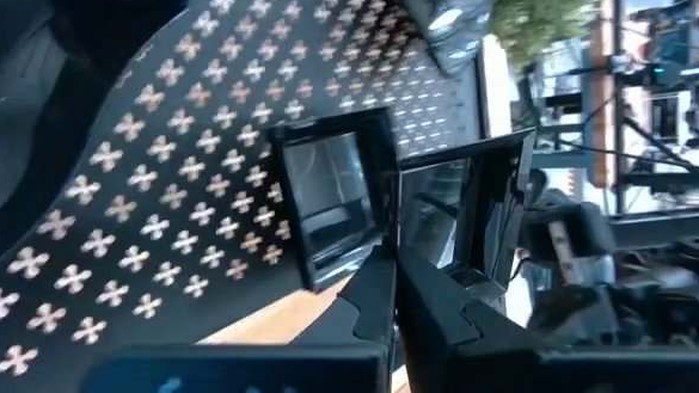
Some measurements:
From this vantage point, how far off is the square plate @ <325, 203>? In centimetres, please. 15.9 centimetres.
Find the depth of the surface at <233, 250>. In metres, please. 0.141 metres.
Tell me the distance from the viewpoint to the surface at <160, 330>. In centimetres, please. 12.4 centimetres.
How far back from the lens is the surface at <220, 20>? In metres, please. 0.135 metres.
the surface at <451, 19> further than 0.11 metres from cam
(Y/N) Y.
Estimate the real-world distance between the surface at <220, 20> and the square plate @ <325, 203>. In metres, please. 0.076 metres.
